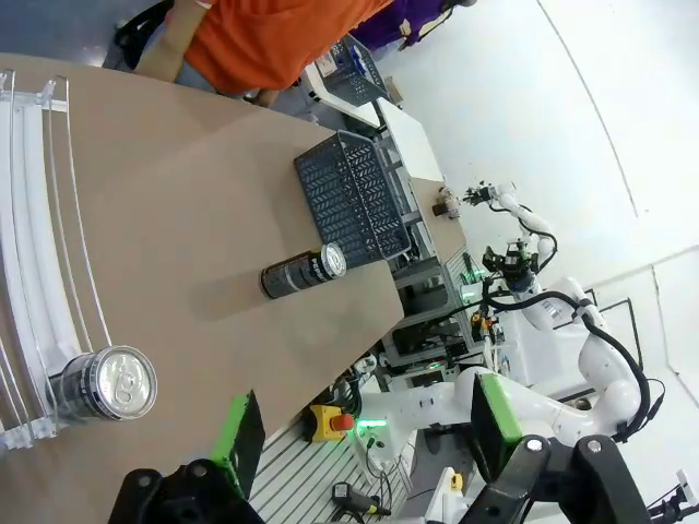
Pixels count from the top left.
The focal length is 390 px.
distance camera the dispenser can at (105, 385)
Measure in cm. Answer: 23
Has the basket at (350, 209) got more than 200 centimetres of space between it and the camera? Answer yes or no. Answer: No
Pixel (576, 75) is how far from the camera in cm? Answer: 367
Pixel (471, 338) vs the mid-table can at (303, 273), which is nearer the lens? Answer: mid-table can at (303, 273)
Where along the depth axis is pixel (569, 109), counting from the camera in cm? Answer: 379
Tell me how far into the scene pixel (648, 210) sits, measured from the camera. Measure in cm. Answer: 353
